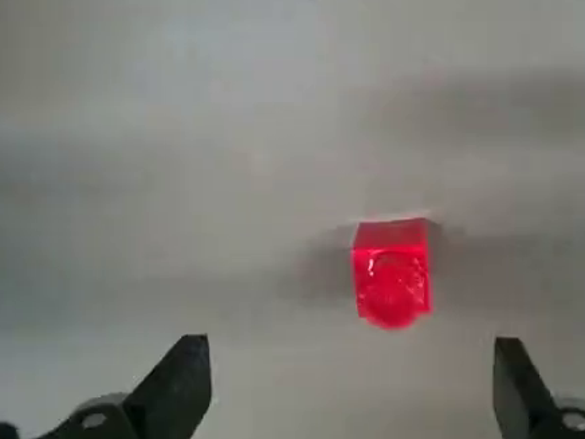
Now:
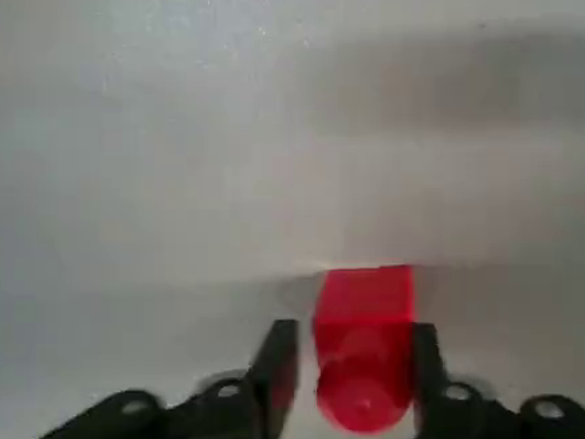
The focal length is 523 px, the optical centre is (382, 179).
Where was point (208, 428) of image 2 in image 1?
on the gripper
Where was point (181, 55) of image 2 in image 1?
[217, 53]
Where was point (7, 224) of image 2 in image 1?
[85, 183]
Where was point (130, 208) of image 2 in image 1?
[178, 169]
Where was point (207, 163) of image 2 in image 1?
[236, 132]
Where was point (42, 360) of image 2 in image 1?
[108, 291]
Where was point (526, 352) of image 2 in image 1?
[481, 276]
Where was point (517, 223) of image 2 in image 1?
[469, 174]
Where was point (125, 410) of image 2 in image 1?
on the gripper
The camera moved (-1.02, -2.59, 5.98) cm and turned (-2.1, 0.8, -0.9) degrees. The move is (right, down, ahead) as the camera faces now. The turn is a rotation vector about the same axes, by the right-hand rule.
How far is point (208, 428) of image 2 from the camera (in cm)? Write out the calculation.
Same point in image 1: it moves with the camera, so can't triangulate
Depth by eye ~ 9.4 cm
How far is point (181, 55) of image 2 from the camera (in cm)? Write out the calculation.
Same point in image 1: (217, 53)
Lens distortion: small
Corrected for the turn = (217, 53) rotated by (2.1, -0.8, 0.9) degrees = (209, 29)
Parallax in x = 209 - 181 = 28 px
Pixels from centre = 209 - 382 = -173 px
Depth = (focal length * move right - pixels from centre * move ahead) / parallax = (523 * (-1.02) - (-173) * 5.98) / 28 = (-533.46 - (-1034.54)) / 28 = 501.08 / 28 = 17.9 cm
